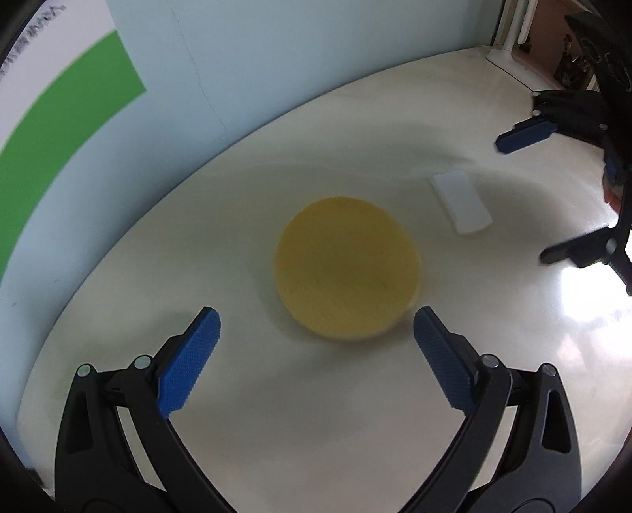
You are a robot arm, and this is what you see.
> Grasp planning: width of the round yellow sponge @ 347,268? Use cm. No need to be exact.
approximately 7 centimetres
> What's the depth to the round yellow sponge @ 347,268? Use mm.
approximately 116 millimetres
